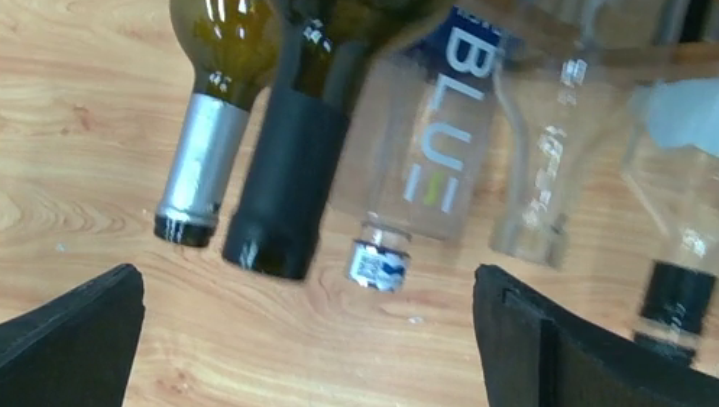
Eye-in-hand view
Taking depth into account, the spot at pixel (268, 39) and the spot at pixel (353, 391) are 249 mm apart.
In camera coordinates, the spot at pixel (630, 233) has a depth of 384 mm.
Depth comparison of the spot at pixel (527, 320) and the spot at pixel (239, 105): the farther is the spot at pixel (239, 105).
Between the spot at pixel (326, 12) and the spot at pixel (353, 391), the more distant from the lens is the spot at pixel (353, 391).
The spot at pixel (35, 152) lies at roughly 504 mm from the camera.
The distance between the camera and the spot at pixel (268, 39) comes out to 273 mm.
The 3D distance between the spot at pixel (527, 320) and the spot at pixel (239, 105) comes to 202 mm.
